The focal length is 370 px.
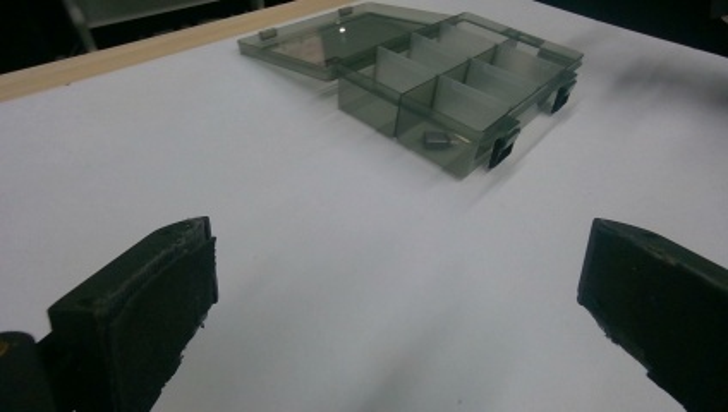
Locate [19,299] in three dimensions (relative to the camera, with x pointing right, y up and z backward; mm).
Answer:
(-172, -47, -184)

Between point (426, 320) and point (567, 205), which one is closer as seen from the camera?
point (426, 320)

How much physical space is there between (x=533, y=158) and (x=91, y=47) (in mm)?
1667

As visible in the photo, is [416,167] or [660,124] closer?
[416,167]

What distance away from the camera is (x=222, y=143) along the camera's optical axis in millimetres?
278

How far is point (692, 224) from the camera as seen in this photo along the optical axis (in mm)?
259

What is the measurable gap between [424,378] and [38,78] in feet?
1.292

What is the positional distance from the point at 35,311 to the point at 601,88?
1.618ft

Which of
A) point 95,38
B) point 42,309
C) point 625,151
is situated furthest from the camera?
point 95,38

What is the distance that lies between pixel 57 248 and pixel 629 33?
662 mm

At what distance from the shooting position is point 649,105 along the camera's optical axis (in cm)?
37.1

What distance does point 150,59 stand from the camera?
1.190 feet

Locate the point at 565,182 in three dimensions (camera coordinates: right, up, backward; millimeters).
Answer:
(151, 18, -278)

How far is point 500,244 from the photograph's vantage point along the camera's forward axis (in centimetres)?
23.2

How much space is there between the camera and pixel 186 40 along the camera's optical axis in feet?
1.299

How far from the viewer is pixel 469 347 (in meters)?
0.185

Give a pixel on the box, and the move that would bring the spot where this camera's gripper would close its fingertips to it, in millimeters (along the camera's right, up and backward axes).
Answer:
[455, 84], offset (60, 99, -167)

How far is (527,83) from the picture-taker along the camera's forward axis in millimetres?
292
